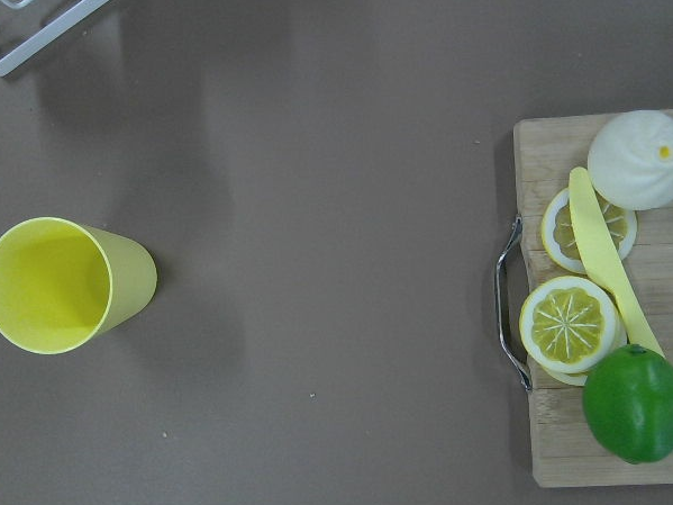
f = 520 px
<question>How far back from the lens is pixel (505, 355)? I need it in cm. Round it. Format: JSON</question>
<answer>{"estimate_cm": 35}</answer>
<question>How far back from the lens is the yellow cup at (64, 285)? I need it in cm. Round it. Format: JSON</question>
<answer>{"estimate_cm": 35}</answer>
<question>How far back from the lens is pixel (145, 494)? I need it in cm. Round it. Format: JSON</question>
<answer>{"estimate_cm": 37}</answer>
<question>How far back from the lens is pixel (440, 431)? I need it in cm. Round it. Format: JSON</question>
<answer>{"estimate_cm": 35}</answer>
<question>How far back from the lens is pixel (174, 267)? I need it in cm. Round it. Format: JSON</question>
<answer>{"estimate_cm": 37}</answer>
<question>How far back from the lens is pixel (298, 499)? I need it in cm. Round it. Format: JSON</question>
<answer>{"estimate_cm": 36}</answer>
